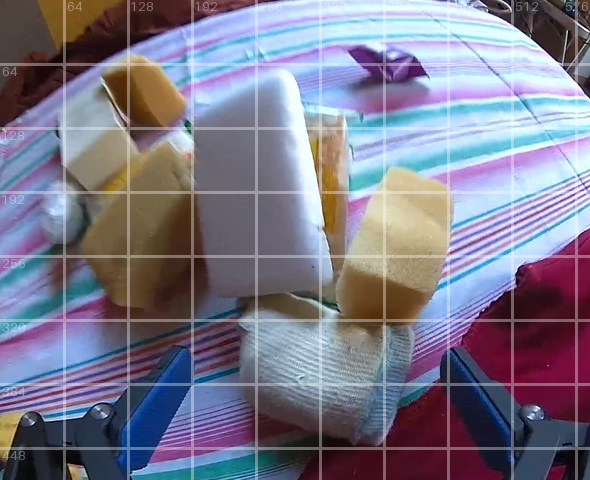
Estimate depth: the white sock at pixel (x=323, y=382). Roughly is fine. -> 0.10 meters.
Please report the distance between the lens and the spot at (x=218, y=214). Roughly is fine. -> 0.13 meters.
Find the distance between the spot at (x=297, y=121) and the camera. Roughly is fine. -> 0.12 meters.
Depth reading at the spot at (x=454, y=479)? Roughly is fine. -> 0.10 meters.
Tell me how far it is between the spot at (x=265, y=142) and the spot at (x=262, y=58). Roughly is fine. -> 0.20 meters.
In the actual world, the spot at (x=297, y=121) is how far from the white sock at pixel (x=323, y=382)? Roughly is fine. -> 0.10 meters.
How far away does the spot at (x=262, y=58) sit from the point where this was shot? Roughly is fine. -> 0.26 meters.
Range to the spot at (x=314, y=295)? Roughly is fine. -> 0.13 meters.
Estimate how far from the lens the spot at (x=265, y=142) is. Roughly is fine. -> 0.12 meters.
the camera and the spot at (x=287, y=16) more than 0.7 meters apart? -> No.
